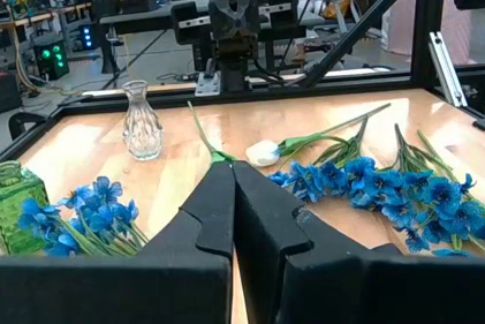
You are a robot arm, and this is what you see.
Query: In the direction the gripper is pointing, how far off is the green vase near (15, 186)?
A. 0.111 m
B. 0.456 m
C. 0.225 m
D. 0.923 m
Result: C
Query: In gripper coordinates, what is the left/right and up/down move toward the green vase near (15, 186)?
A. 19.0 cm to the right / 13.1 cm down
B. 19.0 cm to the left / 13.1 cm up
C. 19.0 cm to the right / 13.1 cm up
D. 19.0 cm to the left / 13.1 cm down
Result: D
